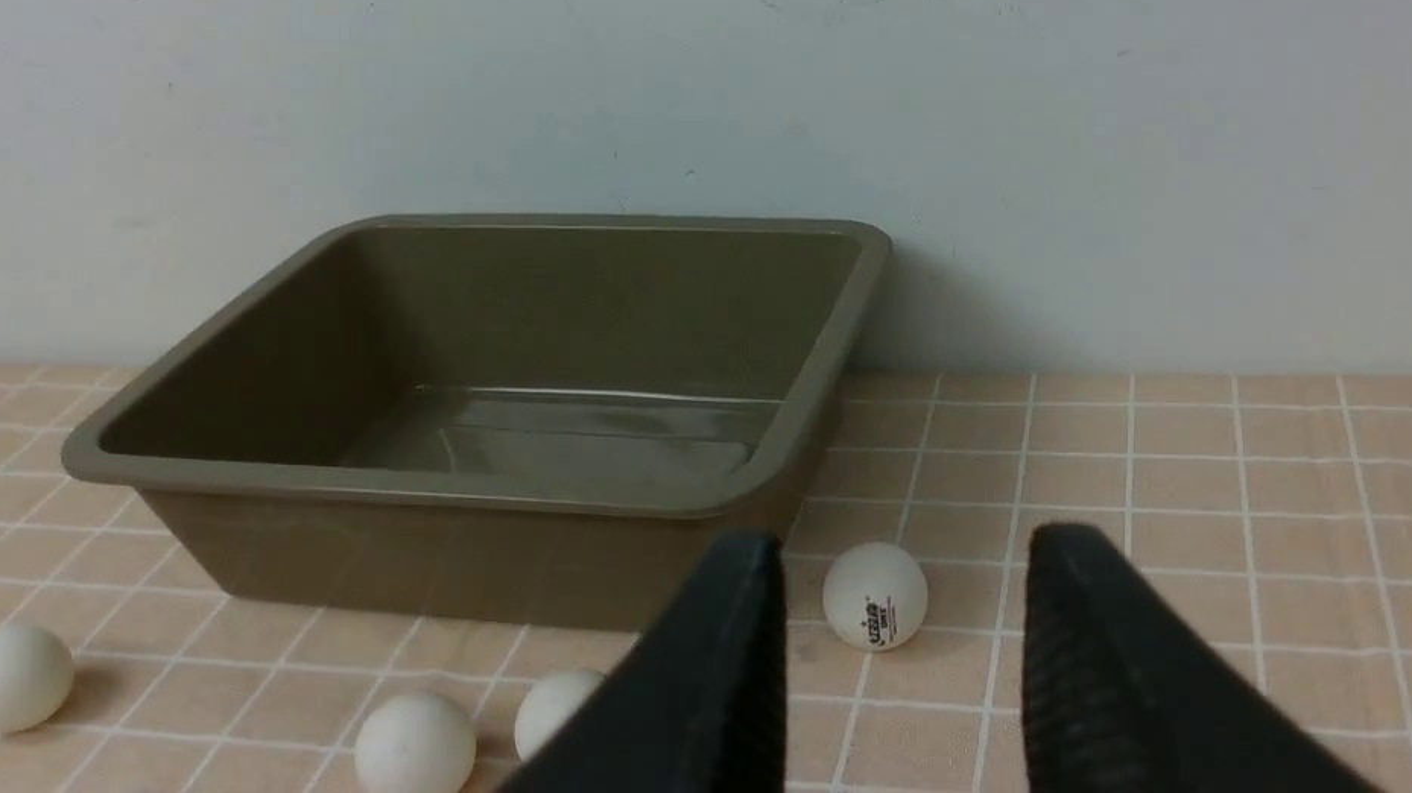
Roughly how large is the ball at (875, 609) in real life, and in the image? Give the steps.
True size ≈ 3.9 cm
Edge pixels: (875, 543), (875, 650)
Size in the image = 650 − 543 = 107 px
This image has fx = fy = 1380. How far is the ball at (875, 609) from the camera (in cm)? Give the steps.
Distance from the camera = focal length × true size / size in the image = 1380 × 3.9 / 107 = 50.3 cm
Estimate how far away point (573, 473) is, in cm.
65.2
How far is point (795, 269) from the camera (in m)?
0.662
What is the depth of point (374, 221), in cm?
71.5
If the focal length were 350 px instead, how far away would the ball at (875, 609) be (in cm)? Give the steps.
Distance from the camera = focal length × true size / size in the image = 350 × 3.9 / 107 = 12.8 cm
